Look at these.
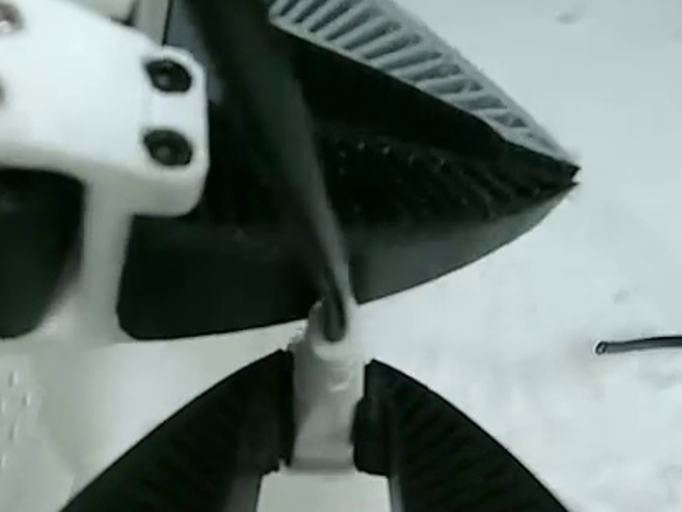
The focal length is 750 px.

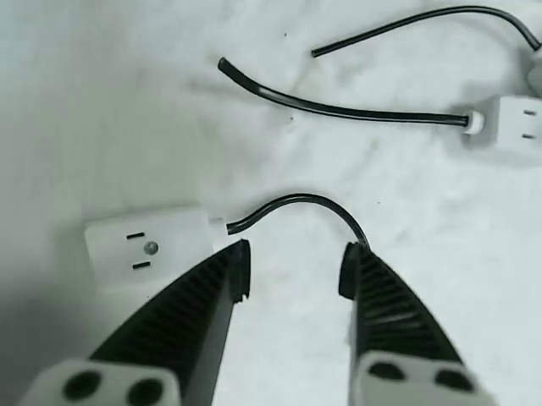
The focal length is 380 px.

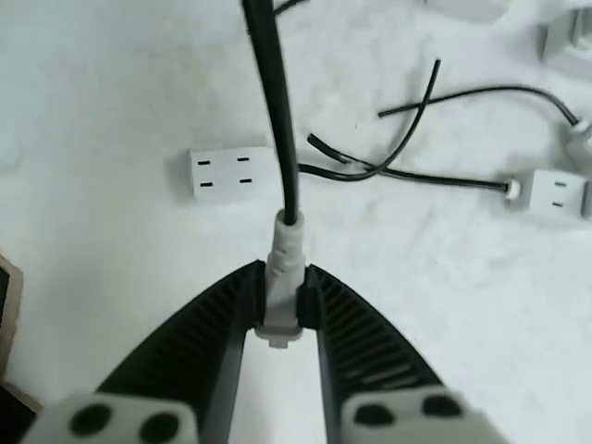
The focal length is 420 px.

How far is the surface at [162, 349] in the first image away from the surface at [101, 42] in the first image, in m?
0.223 metres
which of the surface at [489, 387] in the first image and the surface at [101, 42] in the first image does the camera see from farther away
The surface at [489, 387] in the first image
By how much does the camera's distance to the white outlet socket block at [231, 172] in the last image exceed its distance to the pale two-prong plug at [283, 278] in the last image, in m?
0.115 metres
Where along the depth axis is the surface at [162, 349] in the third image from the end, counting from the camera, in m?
0.290 metres
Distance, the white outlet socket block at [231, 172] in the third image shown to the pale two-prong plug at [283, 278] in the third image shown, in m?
0.127 metres
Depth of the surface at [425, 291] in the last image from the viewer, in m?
0.254 metres
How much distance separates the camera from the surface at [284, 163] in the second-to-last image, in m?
0.185 metres
